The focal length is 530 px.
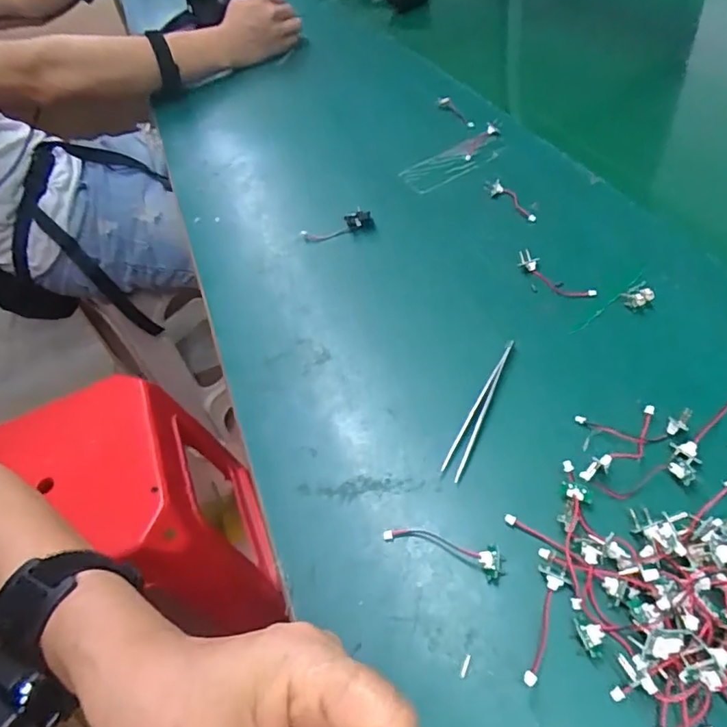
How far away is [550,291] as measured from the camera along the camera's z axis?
38.0 cm

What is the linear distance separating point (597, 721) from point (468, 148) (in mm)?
477

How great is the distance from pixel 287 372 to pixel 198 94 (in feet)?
2.217

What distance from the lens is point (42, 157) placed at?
985 millimetres

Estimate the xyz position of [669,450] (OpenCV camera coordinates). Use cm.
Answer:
(16.6, 4.7, 28.5)

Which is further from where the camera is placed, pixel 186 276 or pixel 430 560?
pixel 186 276

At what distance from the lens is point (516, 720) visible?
227 millimetres

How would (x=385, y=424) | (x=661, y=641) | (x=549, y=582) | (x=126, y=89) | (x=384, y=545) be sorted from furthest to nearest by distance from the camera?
(x=126, y=89) > (x=385, y=424) > (x=384, y=545) > (x=549, y=582) > (x=661, y=641)

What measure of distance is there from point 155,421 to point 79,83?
0.503 metres

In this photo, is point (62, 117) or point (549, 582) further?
point (62, 117)

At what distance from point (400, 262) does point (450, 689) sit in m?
0.303

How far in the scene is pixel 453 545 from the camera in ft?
0.908

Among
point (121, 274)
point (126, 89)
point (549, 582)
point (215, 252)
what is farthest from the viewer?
point (121, 274)

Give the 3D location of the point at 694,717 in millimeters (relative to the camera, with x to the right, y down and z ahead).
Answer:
(131, 140, 210)

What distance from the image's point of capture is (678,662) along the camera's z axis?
0.216 metres

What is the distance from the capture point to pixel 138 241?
0.954m

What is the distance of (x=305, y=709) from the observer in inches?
7.36

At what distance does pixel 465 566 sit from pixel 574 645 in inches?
2.28

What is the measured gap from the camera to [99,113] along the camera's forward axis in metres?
1.136

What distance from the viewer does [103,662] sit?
0.221m

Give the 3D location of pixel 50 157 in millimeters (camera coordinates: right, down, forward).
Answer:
(-577, -382, 992)

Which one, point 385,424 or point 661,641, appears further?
point 385,424

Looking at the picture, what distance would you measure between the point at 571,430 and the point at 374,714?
7.42 inches
